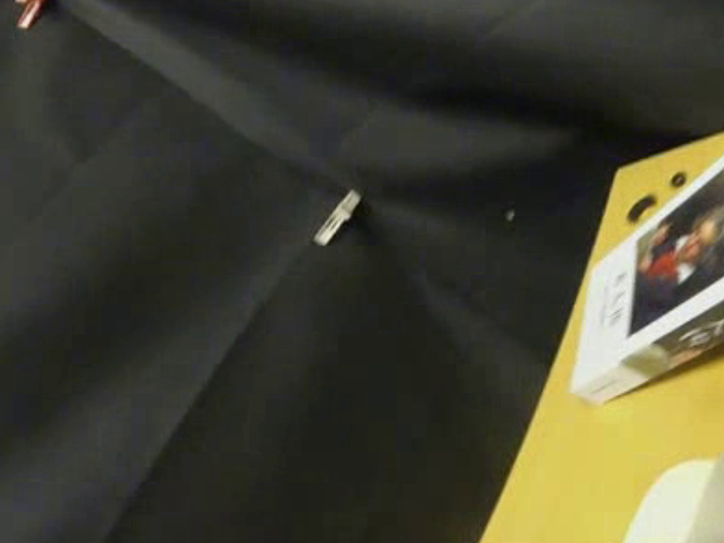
lens-to-yellow wooden table at (582, 486) distance:
49.5 centimetres
est. distance the white book at (693, 274) to the yellow wooden table at (582, 486):
24.3 centimetres
the white book at (693, 274) range from camera:
44.1 centimetres
